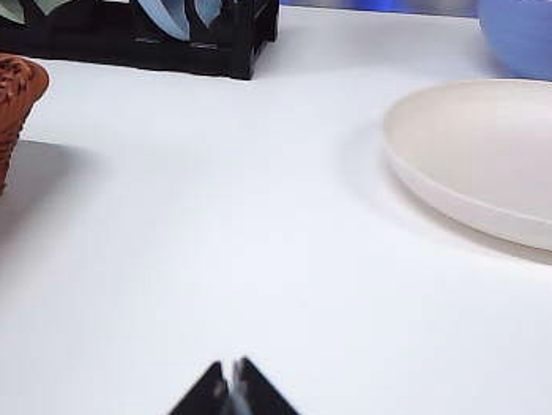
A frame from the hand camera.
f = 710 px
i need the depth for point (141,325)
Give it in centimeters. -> 30.8 cm or so.
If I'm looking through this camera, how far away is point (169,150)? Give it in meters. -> Maybe 0.465 m.
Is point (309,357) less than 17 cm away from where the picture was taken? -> no
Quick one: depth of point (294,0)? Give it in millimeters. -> It's 799 mm away.
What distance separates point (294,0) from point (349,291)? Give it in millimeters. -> About 532 mm.
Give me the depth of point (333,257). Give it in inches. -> 14.3 in.
